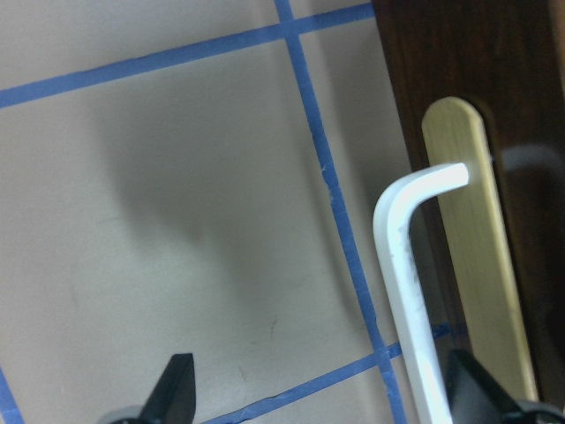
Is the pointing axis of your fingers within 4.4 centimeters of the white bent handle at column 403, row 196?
no
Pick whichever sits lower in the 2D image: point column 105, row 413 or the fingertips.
point column 105, row 413
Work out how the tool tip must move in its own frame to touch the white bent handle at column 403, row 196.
right 4.0 centimeters, up 6.2 centimeters, forward 3.0 centimeters
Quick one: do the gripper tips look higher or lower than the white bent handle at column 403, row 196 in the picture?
lower
